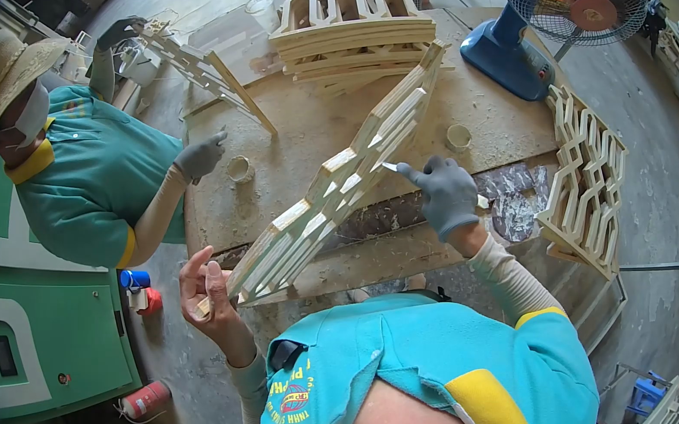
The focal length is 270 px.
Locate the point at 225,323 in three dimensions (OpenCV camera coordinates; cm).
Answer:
(-12.2, 11.9, 24.8)

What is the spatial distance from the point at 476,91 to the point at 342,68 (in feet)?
1.17

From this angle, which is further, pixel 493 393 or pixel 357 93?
pixel 357 93

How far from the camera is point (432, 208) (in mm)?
362

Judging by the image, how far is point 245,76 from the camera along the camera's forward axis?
2.220 feet

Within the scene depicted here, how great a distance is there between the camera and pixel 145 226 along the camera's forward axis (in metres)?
0.47

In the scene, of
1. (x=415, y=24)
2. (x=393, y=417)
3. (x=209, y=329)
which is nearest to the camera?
(x=393, y=417)

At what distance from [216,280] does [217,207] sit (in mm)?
432

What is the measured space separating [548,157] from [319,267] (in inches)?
25.68

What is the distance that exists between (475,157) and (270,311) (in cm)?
131.8

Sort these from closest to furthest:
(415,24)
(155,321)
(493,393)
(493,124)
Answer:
(493,393), (415,24), (493,124), (155,321)

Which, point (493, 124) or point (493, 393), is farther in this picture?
point (493, 124)

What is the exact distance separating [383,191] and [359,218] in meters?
0.08

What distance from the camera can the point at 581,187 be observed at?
503mm

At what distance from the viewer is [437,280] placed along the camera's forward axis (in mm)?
1296

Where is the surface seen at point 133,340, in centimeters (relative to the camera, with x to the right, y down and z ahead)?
(-162.7, 99.5, 142.7)

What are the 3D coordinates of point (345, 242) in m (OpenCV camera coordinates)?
(0.014, 0.065, 0.574)

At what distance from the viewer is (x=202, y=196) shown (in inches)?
25.80

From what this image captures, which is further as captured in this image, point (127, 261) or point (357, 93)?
point (357, 93)

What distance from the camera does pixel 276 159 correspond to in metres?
0.64

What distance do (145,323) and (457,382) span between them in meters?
2.07

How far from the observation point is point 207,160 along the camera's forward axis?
54.2 cm

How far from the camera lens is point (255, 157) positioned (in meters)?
0.65
